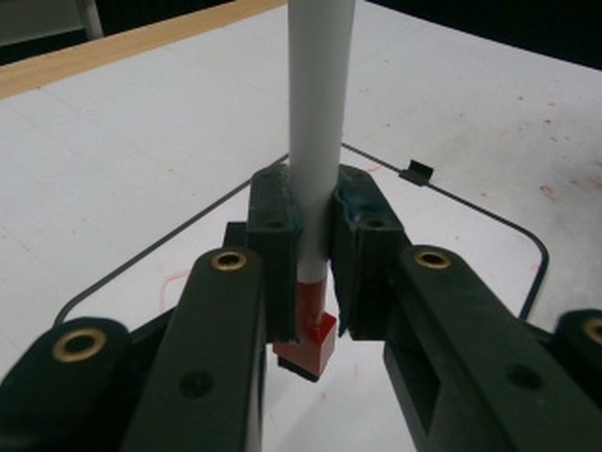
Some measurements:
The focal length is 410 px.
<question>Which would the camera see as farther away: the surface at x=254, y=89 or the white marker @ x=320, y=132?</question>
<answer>That's the surface at x=254, y=89.</answer>
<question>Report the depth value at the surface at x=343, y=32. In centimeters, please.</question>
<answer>Close to 8.0 cm.</answer>
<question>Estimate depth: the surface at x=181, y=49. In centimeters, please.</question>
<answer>I'd say 38.1 cm.</answer>
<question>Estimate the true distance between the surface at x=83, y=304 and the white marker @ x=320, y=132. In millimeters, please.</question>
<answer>About 142 mm apart.</answer>
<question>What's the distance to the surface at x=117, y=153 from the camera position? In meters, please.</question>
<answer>It's roughly 0.260 m from the lens.</answer>
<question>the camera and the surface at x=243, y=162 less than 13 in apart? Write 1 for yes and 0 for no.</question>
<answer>1</answer>
